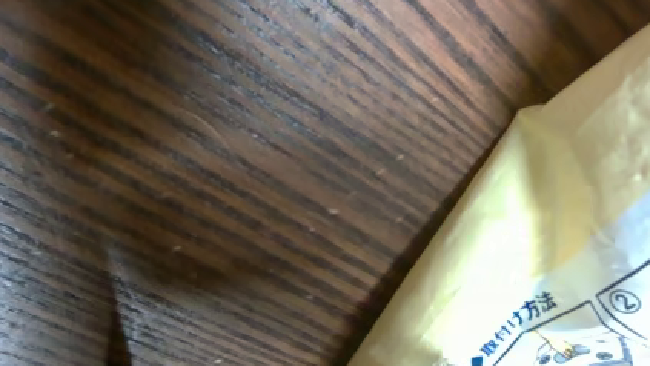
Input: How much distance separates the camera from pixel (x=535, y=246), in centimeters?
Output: 10 centimeters
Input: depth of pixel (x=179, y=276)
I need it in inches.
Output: 3 inches
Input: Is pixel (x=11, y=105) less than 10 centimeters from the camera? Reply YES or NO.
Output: YES
